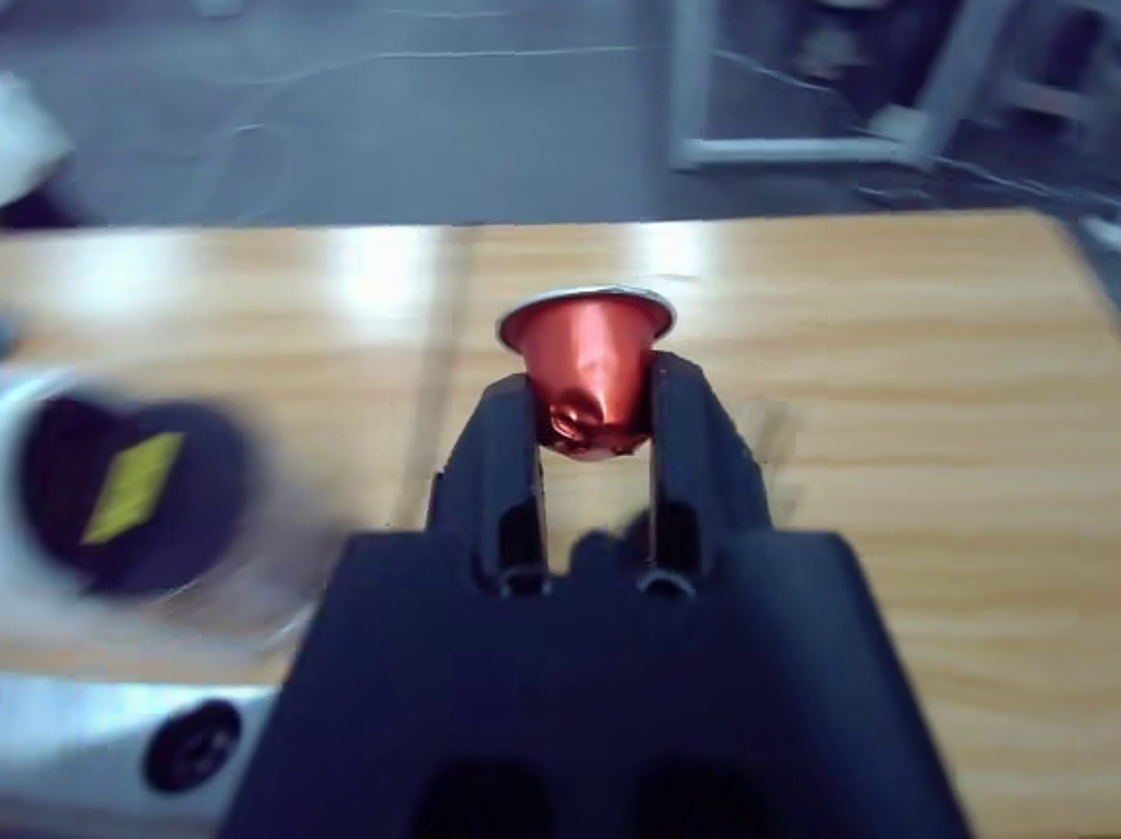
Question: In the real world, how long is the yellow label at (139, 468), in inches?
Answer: Around 1.9in, longest side.

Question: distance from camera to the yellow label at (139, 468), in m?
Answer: It's 0.264m away.

